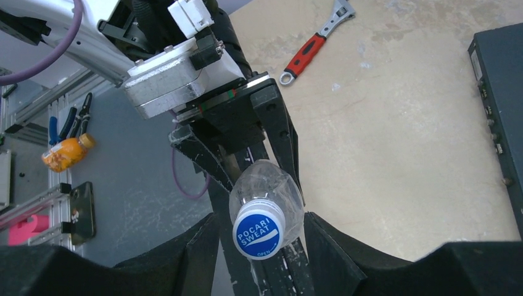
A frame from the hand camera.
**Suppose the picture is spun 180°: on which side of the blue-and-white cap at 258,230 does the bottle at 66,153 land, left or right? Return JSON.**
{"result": "right"}

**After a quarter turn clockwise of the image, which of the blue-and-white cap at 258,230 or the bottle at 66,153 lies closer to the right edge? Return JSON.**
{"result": "the bottle"}

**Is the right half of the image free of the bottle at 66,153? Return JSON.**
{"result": "yes"}

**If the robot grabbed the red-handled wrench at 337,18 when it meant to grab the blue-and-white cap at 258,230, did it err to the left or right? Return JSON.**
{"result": "right"}

